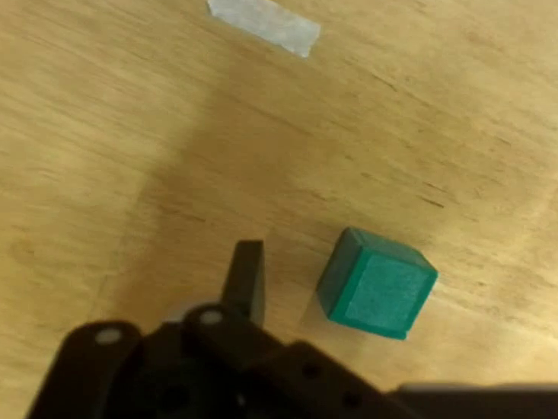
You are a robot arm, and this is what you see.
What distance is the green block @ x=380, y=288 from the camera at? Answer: approx. 0.217 metres
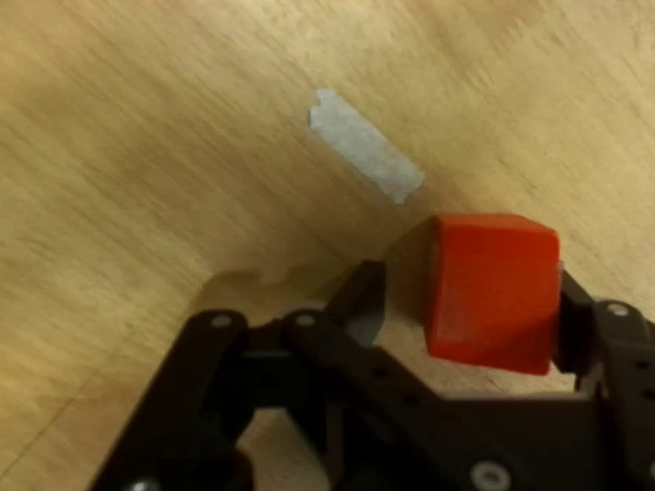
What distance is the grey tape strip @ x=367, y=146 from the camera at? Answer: approx. 0.153 metres
